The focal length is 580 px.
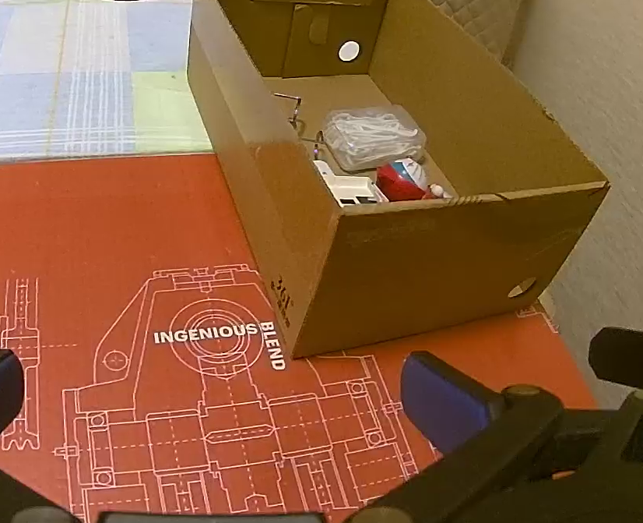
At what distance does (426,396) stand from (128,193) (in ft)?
1.189

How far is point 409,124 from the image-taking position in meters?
0.536

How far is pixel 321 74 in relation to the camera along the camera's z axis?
23.89 inches

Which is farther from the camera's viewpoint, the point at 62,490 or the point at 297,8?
the point at 297,8

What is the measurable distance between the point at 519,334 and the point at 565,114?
2.285ft

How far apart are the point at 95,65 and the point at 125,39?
0.219ft

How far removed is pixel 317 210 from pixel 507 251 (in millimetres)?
141

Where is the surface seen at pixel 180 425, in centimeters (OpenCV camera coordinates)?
(-7.9, 9.6, 32.1)

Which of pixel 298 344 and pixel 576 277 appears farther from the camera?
pixel 576 277

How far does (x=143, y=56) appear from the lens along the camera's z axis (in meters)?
0.571

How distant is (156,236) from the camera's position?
1.360 feet

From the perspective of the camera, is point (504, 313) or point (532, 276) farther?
point (504, 313)

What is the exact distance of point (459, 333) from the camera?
418 mm

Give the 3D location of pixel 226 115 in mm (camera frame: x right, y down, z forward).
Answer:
(-70, -110, 428)

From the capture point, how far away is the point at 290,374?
14.29 inches

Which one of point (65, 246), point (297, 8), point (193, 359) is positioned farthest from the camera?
point (297, 8)

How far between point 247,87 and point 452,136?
0.224 meters

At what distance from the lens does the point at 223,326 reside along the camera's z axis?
1.232 feet

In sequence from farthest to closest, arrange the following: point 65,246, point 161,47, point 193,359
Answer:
point 161,47
point 65,246
point 193,359

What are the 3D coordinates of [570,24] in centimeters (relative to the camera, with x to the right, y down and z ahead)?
(46.4, -40.5, 91.9)

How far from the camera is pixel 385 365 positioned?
38.5cm

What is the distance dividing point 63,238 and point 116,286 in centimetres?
6.0

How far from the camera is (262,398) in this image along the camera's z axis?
34.7 cm
